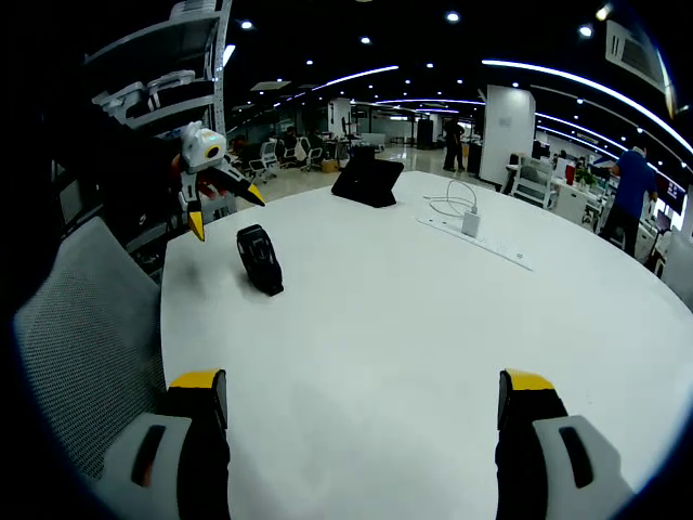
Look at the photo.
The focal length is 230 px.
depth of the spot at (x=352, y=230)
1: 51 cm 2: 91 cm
1
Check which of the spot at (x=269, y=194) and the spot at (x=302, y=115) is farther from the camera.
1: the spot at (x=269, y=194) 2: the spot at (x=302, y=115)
2
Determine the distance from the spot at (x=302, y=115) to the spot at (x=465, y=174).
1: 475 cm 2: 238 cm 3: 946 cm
1
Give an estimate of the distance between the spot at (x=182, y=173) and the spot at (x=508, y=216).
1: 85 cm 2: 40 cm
1
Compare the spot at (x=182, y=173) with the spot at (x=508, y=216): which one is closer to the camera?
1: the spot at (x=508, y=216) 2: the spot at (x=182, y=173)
2
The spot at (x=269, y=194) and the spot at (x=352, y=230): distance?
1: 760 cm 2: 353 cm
2
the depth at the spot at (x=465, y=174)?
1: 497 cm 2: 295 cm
1
